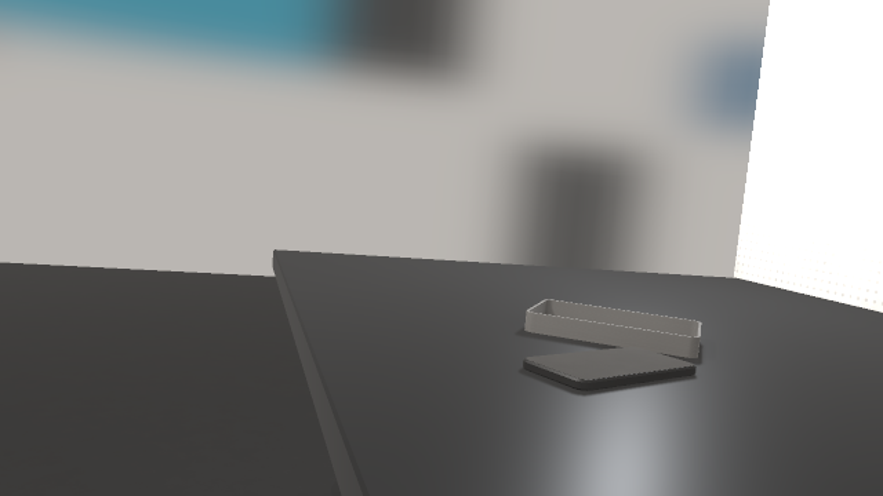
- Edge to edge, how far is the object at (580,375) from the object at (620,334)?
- 2.8 centimeters.
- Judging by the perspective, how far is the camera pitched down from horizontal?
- 5°.
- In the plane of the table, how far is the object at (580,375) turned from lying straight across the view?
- 37°.
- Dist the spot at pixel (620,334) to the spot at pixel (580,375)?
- 16.6 centimeters.
